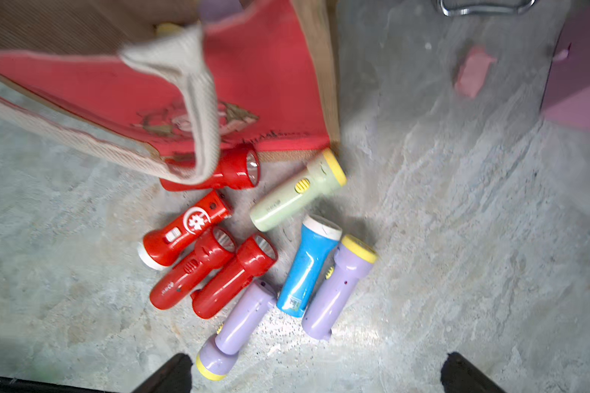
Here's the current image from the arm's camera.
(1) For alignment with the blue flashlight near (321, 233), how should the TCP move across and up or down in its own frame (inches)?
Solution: Right: 0.4 in, then down: 2.0 in
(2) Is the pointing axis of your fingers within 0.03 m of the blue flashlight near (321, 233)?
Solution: No
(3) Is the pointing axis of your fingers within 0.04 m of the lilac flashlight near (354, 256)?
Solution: No
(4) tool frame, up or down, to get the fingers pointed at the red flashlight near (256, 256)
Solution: Down
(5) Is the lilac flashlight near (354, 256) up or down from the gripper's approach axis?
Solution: Down
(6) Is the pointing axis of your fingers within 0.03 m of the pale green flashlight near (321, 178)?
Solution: Yes
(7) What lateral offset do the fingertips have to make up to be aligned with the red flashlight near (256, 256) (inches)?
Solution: Left: 2.6 in
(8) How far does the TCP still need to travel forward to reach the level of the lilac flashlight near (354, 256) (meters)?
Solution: 0.181 m
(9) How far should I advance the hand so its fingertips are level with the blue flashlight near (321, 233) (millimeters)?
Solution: 193 mm
